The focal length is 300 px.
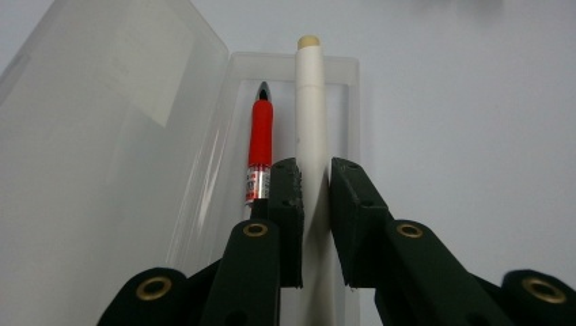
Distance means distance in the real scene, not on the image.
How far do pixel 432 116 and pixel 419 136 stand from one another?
0.054 feet

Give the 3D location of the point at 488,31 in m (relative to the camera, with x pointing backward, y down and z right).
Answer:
(-0.193, -0.086, 0.133)

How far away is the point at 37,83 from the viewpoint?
84 mm

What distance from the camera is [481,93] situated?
0.560ft

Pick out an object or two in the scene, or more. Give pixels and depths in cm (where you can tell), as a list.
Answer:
- cream end cap (309, 41): 11.4 cm
- clear plastic pencil case (288, 67)

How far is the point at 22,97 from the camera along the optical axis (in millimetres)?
81

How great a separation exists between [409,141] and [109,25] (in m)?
0.145

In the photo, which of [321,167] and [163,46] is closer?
[321,167]

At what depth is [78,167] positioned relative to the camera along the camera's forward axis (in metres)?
0.095

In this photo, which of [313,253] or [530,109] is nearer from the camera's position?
[313,253]

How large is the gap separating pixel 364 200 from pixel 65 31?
104mm

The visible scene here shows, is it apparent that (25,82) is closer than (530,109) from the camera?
Yes

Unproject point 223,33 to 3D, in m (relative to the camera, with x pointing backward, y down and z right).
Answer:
(-0.202, -0.089, -0.044)

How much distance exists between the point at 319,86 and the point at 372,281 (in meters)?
0.065

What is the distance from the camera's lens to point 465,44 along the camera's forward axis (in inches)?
7.42

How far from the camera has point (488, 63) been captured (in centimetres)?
18.0

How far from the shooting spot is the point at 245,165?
15.4 centimetres

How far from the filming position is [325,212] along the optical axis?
92 mm
